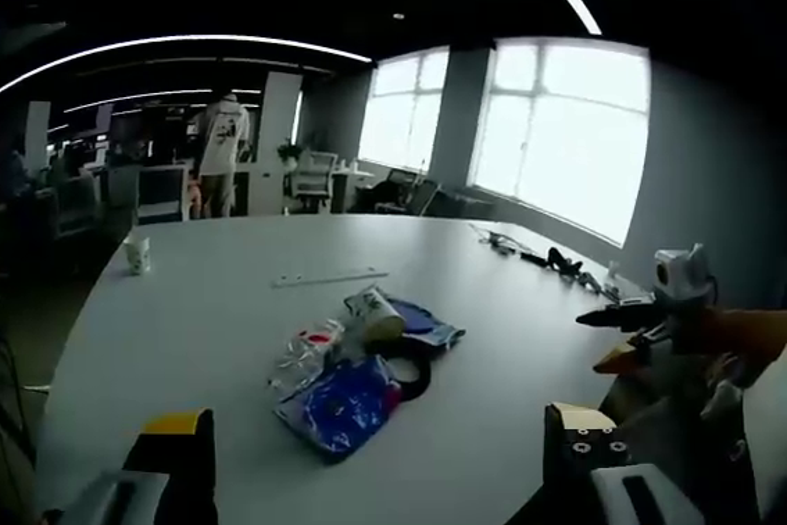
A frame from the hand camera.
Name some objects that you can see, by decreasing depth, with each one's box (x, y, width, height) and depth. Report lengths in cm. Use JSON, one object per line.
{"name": "green potted plant", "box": [278, 139, 25, 30], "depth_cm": 327.8}
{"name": "office chair", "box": [290, 151, 47, 63], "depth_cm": 319.0}
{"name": "office chair", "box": [135, 165, 54, 60], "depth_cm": 171.3}
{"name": "white plastic strip", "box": [271, 267, 118, 22], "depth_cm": 63.4}
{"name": "paper cup", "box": [124, 235, 27, 40], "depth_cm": 51.0}
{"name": "black tape roll", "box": [366, 338, 66, 63], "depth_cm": 46.2}
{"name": "paper cup", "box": [346, 286, 59, 57], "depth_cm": 44.4}
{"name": "clear plastic wrapper", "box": [269, 319, 77, 82], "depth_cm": 35.6}
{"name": "blue snack bag", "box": [275, 356, 126, 104], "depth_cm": 31.9}

